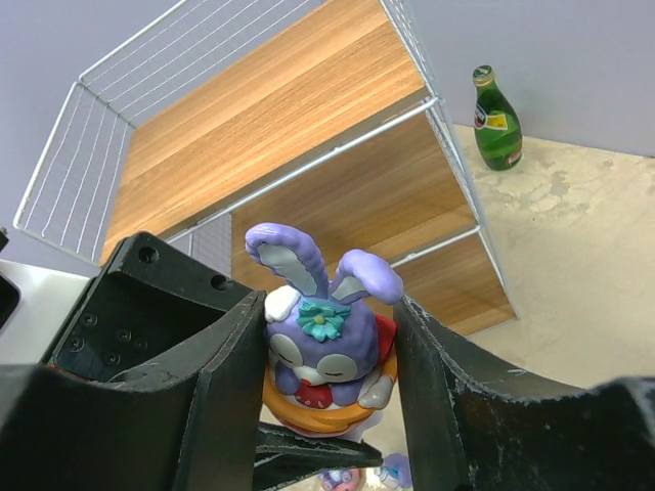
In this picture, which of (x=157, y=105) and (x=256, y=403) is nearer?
(x=256, y=403)

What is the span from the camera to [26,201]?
30.1 centimetres

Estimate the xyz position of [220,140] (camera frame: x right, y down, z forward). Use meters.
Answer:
(-0.096, -0.093, 0.336)

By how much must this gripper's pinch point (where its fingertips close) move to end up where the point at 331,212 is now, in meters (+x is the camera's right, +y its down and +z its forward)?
(-0.004, -0.064, 0.319)

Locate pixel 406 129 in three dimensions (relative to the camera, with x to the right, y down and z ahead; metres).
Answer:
(0.084, -0.144, 0.474)

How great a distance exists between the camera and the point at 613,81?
1.673 ft

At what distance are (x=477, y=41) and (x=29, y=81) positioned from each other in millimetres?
759

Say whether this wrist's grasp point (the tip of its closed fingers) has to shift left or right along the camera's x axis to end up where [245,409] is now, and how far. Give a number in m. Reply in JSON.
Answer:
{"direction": "left", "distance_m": 0.021}

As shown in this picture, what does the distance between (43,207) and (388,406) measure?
0.487 meters

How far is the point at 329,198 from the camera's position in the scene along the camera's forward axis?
48.2 centimetres

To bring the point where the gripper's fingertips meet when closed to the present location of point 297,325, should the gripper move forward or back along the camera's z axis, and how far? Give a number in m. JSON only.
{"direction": "back", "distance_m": 0.030}

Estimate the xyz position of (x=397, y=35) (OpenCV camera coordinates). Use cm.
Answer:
(4.5, -15.6, 28.8)

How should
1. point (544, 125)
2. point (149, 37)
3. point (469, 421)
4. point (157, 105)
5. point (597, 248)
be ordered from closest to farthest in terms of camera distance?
point (469, 421)
point (149, 37)
point (157, 105)
point (597, 248)
point (544, 125)

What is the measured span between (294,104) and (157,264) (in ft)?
0.615

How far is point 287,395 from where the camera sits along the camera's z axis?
133 mm

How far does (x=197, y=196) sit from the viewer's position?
0.310m

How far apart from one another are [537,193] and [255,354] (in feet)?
2.074

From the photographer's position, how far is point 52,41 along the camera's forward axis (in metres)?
0.667

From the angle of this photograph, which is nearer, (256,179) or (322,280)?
(322,280)

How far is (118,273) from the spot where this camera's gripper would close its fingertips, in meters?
0.088

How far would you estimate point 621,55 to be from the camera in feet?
1.566

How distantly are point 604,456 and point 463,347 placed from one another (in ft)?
0.182

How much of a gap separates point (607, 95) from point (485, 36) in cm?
18.3

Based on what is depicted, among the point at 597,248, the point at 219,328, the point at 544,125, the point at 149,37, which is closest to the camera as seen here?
the point at 219,328

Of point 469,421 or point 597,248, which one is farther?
point 597,248

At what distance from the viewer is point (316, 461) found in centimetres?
16.3

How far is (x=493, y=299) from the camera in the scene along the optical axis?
57.4cm
